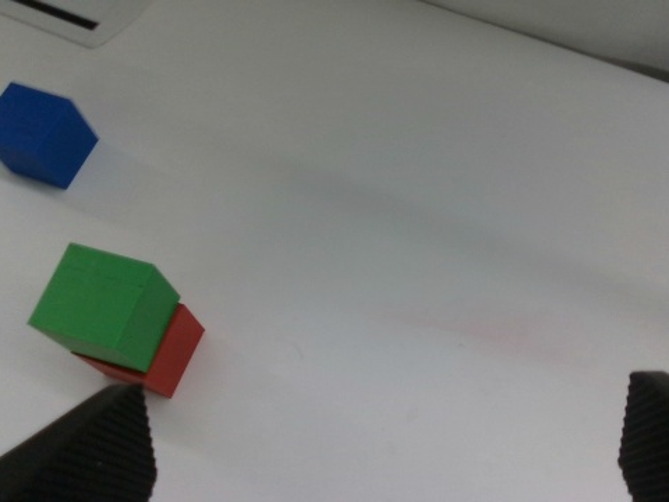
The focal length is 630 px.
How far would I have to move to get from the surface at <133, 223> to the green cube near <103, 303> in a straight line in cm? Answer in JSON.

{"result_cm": 14.4}

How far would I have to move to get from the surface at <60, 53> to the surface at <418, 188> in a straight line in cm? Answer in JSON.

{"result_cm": 32.1}

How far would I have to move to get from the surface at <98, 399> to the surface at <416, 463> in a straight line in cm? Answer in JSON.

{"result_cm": 30.7}

